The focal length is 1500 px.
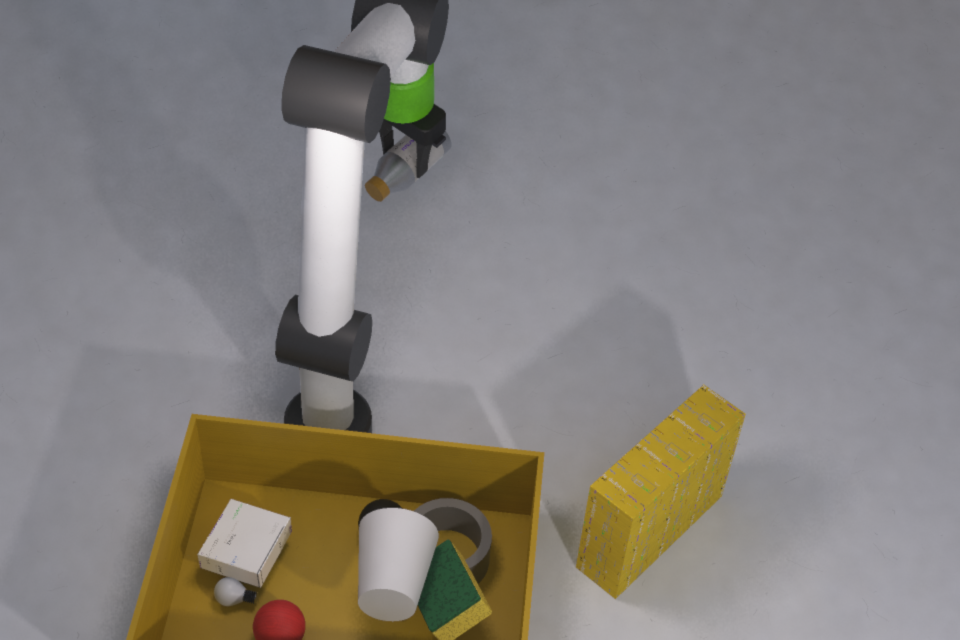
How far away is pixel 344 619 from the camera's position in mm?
1664

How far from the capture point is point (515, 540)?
1.743 meters

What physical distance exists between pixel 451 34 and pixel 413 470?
0.895m

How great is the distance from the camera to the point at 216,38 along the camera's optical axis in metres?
2.332

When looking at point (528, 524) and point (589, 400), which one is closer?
point (528, 524)

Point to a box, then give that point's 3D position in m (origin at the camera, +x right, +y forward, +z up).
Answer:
[658, 490], at (0.190, 1.604, -0.182)

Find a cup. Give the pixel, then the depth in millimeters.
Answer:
(393,562), 1552 millimeters

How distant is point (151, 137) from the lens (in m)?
2.175

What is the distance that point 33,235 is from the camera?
2034mm

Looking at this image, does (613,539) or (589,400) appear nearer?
(613,539)

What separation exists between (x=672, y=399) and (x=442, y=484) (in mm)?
340

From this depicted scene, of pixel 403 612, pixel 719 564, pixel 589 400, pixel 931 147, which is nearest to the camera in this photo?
pixel 403 612

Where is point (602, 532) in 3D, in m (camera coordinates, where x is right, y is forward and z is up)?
(0.134, 1.640, -0.232)

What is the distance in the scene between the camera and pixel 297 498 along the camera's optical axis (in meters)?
1.767

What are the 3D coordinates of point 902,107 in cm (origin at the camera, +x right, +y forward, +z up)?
(64.6, 230.1, 32.5)

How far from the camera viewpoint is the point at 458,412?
6.128ft

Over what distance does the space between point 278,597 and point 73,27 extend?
108.5cm

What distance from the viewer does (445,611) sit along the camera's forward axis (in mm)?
1568

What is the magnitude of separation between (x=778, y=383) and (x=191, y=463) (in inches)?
29.43
